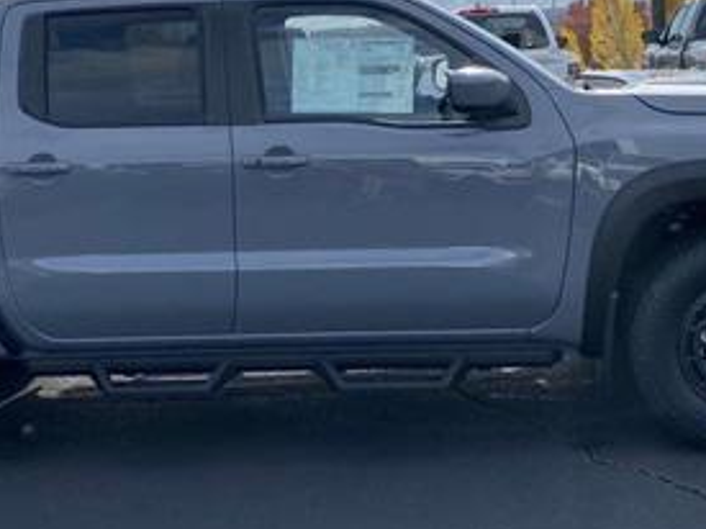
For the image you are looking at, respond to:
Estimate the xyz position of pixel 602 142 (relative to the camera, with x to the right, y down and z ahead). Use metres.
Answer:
(0.94, -0.47, 4.97)

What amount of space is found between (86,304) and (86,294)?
4 cm

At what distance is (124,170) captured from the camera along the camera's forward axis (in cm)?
494

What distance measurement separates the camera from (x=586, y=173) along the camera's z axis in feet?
16.3

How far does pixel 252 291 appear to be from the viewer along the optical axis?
5.03 meters

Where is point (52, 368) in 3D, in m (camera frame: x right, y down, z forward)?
(-1.23, 0.43, 5.22)

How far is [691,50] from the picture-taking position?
14.7 meters

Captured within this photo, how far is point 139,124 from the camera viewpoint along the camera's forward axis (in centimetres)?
501

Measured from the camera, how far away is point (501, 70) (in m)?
5.04

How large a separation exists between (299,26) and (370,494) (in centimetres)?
183

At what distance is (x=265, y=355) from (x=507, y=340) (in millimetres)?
949

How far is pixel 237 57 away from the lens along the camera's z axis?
5037 millimetres

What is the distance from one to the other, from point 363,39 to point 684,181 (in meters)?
1.33

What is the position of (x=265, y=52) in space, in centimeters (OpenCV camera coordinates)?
(-34, -84, 505)

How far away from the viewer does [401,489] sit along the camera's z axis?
4973 mm

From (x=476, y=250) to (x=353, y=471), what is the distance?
101 centimetres

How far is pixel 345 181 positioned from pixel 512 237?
2.22ft

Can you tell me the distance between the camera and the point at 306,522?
468 cm
